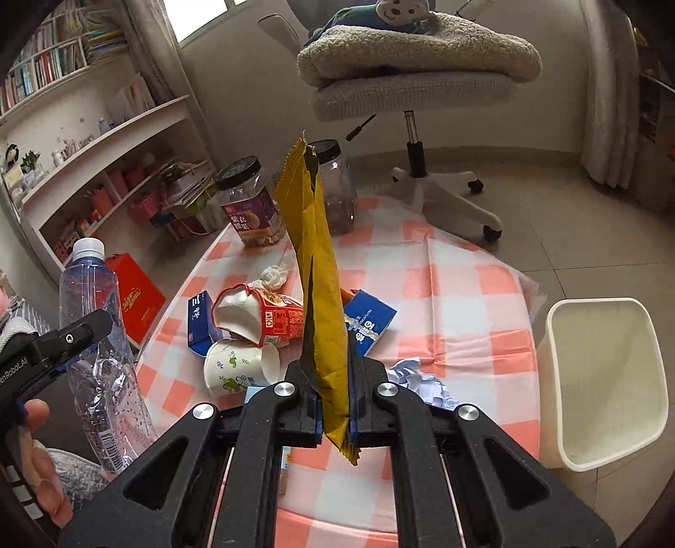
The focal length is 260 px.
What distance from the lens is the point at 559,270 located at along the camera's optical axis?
0.562m

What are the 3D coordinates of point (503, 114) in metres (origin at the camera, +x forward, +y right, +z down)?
(0.882, 0.800, -0.775)

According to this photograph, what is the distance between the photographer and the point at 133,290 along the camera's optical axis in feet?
2.701

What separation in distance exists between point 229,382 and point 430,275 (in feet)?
0.975

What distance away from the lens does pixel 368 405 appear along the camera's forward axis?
0.246 ft

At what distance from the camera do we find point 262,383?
0.269m

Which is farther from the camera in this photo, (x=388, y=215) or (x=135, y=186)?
(x=135, y=186)

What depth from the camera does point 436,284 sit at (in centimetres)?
33.6

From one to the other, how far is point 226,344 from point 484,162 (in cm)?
136.0

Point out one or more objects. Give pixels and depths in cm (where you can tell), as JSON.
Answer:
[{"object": "white plastic bin", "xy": [608, 384]}, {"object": "orange-checked tablecloth", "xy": [456, 295], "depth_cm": 31.6}, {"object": "flat yellow foil snack wrapper", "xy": [321, 295], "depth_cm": 8.7}]

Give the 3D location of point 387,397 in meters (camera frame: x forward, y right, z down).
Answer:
(0.074, 0.016, 0.038)

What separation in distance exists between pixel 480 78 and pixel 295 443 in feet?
1.972

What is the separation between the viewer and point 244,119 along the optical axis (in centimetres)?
114.2

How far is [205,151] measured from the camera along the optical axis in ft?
3.920

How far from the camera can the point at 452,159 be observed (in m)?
1.127

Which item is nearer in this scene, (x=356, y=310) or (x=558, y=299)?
(x=356, y=310)

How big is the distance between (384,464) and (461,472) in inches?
7.99

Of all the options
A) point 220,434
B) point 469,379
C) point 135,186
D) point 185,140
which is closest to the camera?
point 220,434
